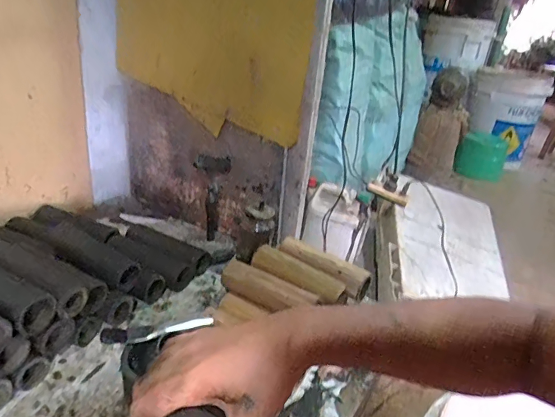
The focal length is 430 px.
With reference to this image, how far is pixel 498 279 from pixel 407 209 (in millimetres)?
325

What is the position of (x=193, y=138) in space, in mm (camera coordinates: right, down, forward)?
(-179, -148, 926)

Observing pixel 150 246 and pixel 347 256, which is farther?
pixel 347 256

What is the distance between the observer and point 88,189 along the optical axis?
1.01 meters

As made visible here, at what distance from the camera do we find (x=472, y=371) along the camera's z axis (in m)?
0.36

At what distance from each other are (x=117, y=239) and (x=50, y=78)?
1.127ft

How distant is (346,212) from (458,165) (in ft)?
5.27

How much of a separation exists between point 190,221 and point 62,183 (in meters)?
0.29

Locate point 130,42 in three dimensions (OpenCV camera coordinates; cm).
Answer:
(-31.2, -35.2, 92.6)

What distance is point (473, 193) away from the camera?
233.6 centimetres

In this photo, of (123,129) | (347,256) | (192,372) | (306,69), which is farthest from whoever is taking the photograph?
(347,256)

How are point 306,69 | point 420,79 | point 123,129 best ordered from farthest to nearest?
1. point 420,79
2. point 123,129
3. point 306,69

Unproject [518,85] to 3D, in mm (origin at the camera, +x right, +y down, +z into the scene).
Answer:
(1372, -700, 2481)

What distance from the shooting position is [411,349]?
352 millimetres

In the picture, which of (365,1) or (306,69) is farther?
(365,1)

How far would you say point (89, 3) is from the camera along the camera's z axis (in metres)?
0.87

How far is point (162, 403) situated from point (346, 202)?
0.93 meters

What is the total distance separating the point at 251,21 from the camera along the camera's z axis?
31.15 inches

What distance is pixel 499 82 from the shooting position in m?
2.40

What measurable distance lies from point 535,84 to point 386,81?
1.46 m

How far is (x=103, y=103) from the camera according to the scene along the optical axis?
984 millimetres

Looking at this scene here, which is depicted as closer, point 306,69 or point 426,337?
point 426,337

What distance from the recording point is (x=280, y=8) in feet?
2.44
